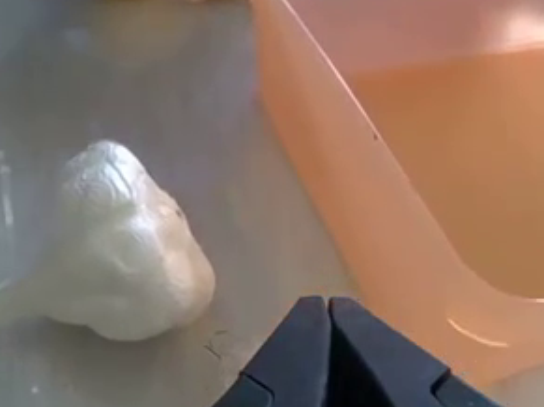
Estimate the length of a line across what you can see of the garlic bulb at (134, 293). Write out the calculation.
Real size ≈ 4.7 cm
Edge pixels: (46, 237), (185, 326)
Apparent size = √((185 − 46)² + (326 − 237)²) = 165 px
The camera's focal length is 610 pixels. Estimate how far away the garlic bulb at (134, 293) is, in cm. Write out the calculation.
Depth = focal length × real size / apparent size = 610 × 4.7 / 165 = 17.4 cm
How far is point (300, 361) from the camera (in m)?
0.08
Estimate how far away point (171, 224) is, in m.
0.18
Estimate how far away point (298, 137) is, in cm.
24.2
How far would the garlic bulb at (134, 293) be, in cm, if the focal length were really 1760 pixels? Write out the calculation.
Depth = focal length × real size / apparent size = 1760 × 4.7 / 165 = 50.1 cm
